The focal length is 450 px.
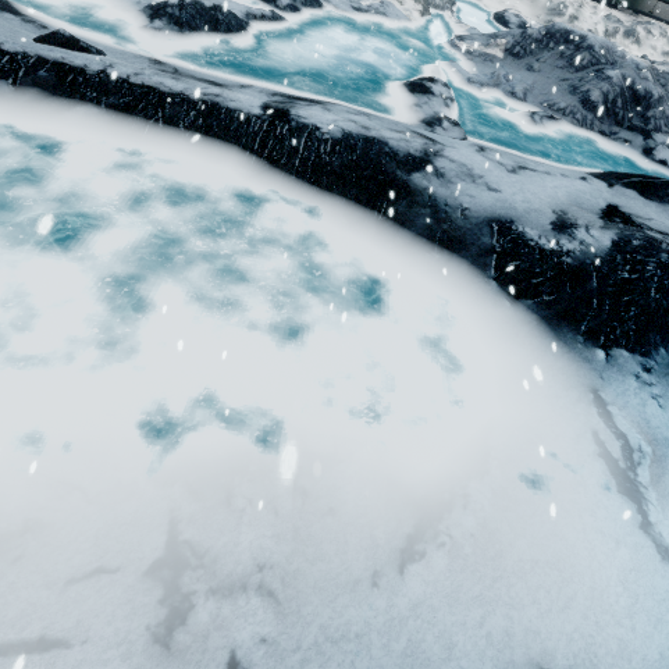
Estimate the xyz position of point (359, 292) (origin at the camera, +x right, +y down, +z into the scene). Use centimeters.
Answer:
(31, -50, 518)

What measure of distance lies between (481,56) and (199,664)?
14054 mm

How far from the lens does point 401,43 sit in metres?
11.5

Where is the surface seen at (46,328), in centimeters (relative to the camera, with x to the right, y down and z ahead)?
(-248, -7, 415)

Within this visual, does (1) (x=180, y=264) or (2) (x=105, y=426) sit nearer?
(2) (x=105, y=426)

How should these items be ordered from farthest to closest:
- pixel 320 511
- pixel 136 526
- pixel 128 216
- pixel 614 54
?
1. pixel 614 54
2. pixel 128 216
3. pixel 320 511
4. pixel 136 526

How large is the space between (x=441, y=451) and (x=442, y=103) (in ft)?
25.5

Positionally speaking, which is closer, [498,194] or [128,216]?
[128,216]

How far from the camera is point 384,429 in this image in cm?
410

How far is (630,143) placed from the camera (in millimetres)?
10080

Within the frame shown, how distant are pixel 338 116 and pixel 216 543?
5937 millimetres

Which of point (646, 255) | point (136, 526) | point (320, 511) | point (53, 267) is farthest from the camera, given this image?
point (646, 255)

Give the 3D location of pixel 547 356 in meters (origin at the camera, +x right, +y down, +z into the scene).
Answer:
(2.43, 0.24, 4.89)

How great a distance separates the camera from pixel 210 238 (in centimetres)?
525

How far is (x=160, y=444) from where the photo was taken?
12.0ft

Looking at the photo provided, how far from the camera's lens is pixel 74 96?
5.92 m

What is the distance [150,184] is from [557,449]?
5474 millimetres

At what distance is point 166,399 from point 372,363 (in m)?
1.91

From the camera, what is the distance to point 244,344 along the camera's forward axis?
14.5 feet

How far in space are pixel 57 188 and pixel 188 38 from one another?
4.89 meters

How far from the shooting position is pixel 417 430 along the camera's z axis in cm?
417

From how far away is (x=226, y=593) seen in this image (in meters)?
3.02

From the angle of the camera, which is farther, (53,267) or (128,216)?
(128,216)
